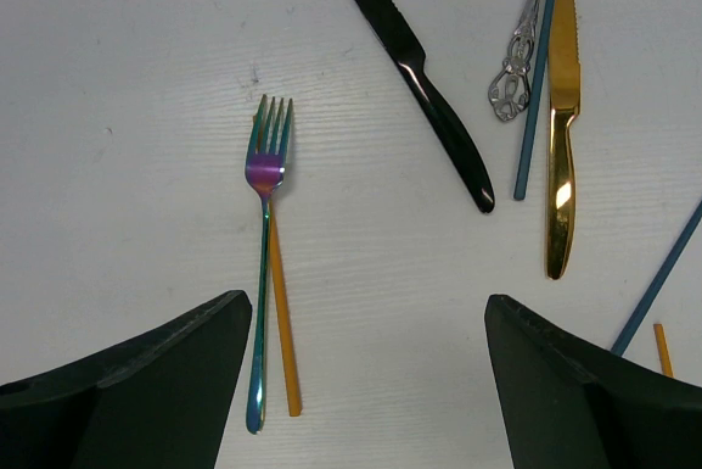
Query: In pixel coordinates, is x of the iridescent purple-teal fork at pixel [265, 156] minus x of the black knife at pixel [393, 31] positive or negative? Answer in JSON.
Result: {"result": "negative"}
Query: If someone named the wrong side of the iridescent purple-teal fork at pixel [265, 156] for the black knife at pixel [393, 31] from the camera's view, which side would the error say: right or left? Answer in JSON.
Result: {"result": "left"}
